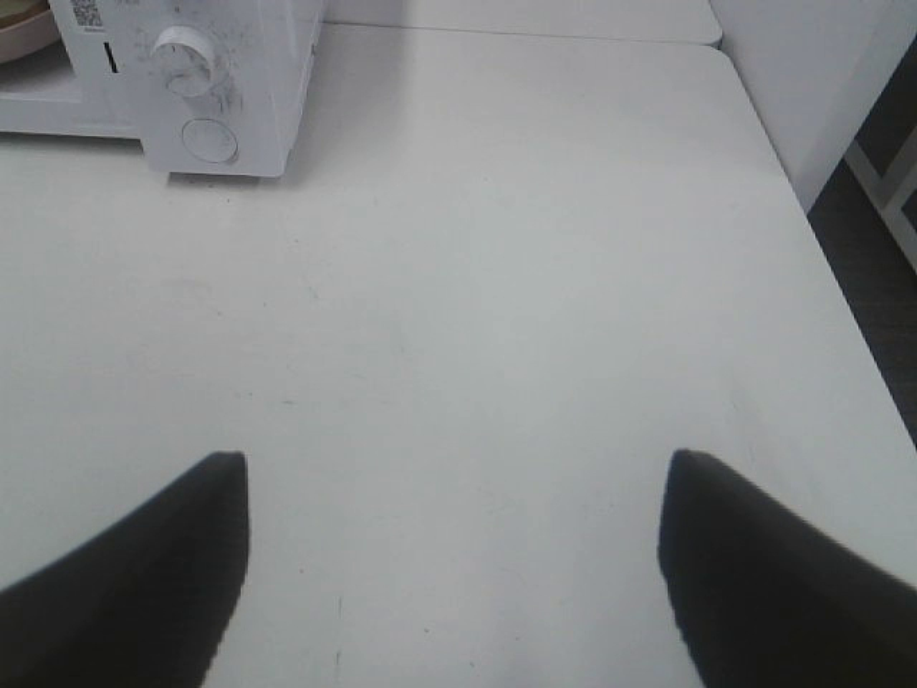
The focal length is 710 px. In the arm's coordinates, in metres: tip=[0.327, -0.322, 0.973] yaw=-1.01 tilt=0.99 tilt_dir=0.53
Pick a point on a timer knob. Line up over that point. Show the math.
Timer knob: at (185, 56)
Spot straight below the gripper: below the picture
Error right in the picture: about -0.144 m
Error up in the picture: about 0.323 m
Picture right, in the arm's axes = (cos(yaw), sin(yaw)) = (cos(-1.01), sin(-1.01)) = (0.532, -0.847)
Picture up, in the arm's axes = (-sin(yaw), cos(yaw)) = (0.847, 0.532)
Move = error right * picture right + error up * picture up = -0.144 * (0.532, -0.847) + 0.323 * (0.847, 0.532) = (0.197, 0.294) m
Goal = tip + move = (0.327, -0.322) + (0.197, 0.294) = (0.524, -0.028) m
Length of the move = sqrt(0.197^2 + 0.294^2) = 0.354 m
Lined up before moving (within 0.02 m)? 0.354 >= 0.02, so no
